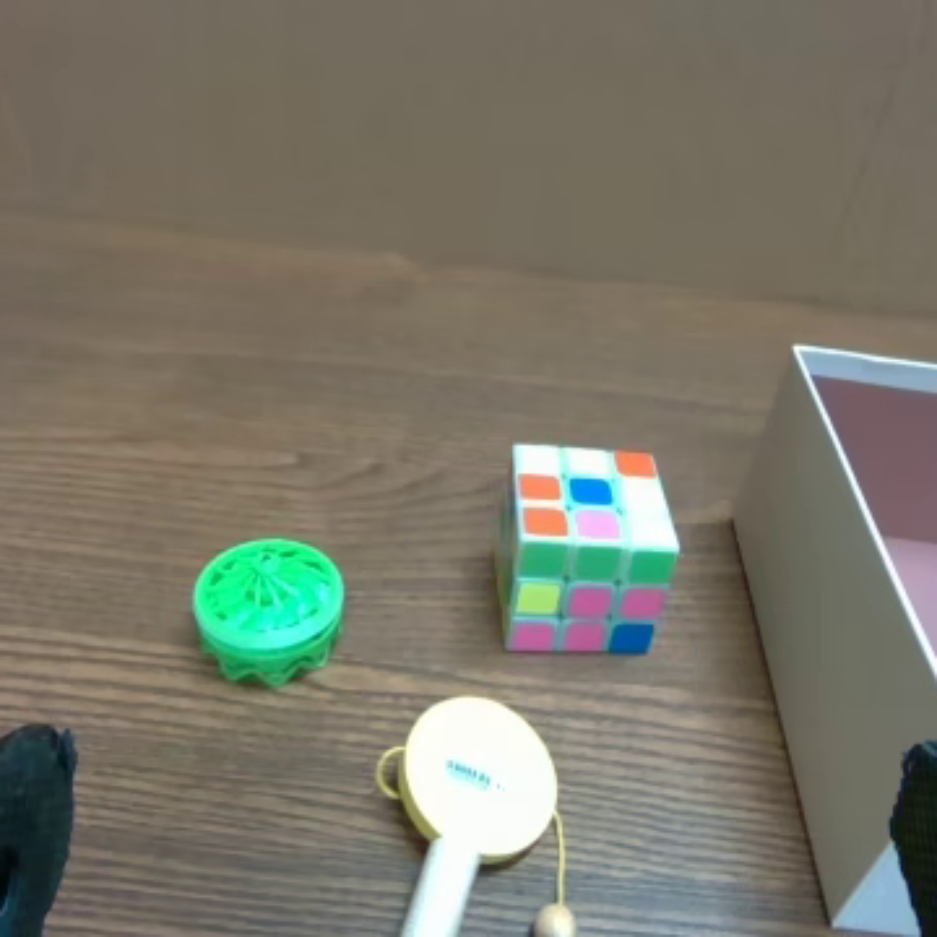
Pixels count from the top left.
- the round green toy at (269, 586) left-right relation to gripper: left
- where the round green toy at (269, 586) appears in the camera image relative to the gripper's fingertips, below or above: above
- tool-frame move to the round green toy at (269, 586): 7.8cm to the left; 9.6cm down; 18.0cm forward
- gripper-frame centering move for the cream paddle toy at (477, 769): 0.3cm to the left; 12.3cm down
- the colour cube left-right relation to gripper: right
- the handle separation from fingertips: 15.9cm
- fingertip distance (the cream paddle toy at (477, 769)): 17.3cm
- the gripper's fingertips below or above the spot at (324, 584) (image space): below
